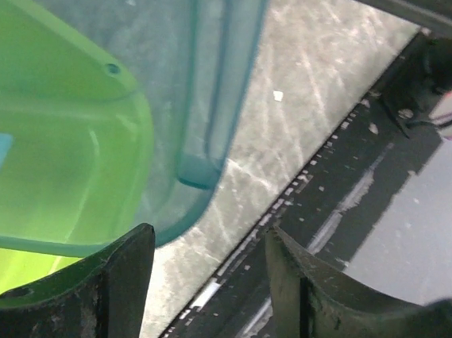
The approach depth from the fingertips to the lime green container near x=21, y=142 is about eleven centimetres.
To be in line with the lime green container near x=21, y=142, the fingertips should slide fifteen centimetres left.
